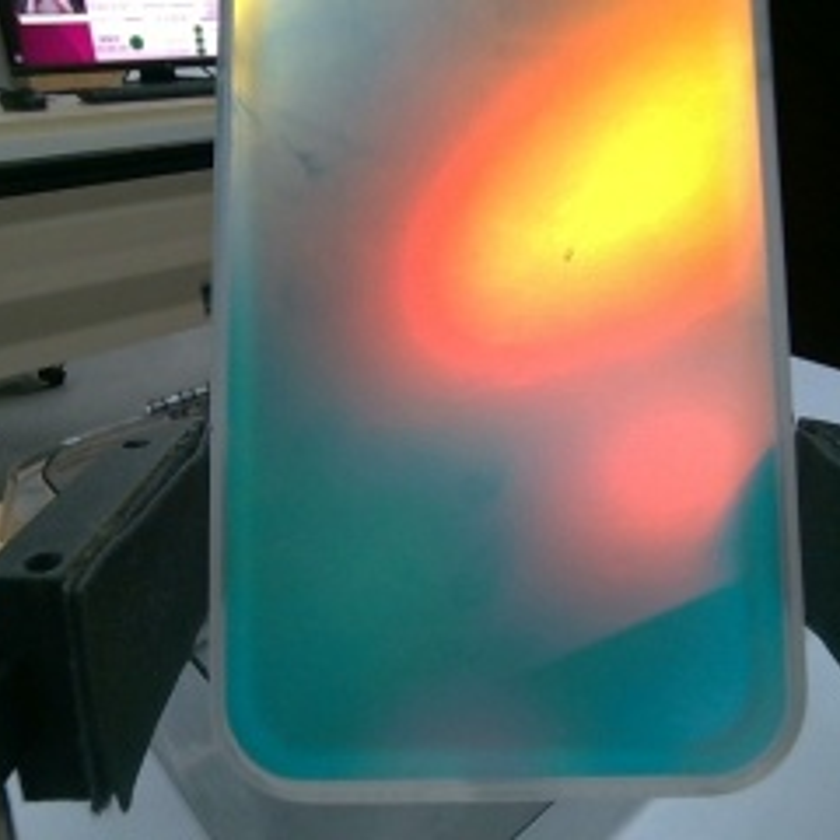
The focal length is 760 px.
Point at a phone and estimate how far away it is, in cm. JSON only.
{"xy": [505, 624], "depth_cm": 8.3}
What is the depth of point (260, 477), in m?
0.085
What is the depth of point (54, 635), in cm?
6.6
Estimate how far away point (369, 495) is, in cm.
8.5
